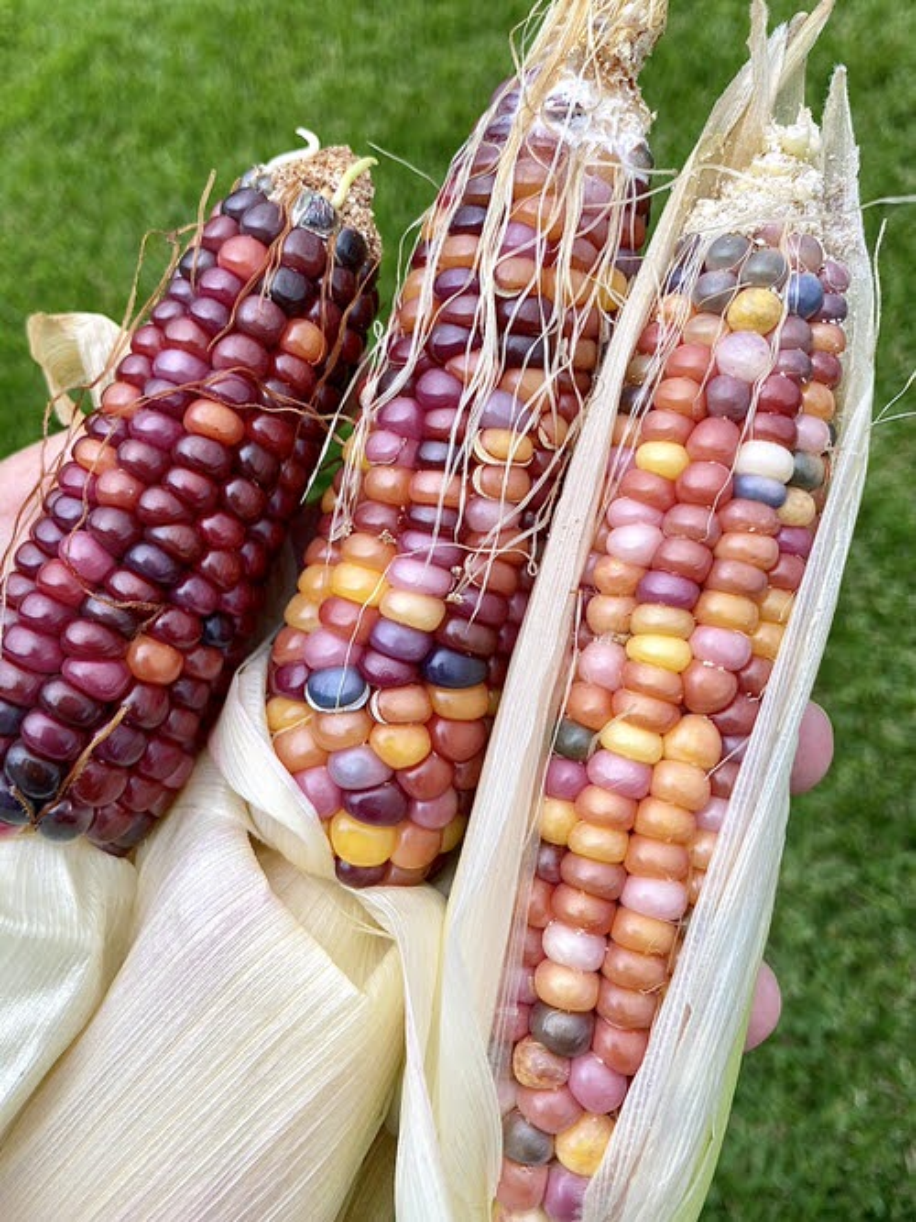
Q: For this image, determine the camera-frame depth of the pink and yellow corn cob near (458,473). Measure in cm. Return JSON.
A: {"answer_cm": 23.0}
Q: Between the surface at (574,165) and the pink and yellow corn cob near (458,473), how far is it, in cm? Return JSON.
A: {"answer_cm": 5.0}
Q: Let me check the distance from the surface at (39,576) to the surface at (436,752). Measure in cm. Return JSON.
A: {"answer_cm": 6.6}
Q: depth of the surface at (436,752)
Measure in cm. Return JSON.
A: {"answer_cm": 23.0}
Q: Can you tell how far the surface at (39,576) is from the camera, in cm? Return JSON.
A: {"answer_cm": 22.9}
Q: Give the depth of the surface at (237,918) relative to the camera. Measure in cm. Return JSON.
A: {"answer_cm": 22.2}
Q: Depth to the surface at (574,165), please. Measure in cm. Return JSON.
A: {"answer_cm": 23.1}
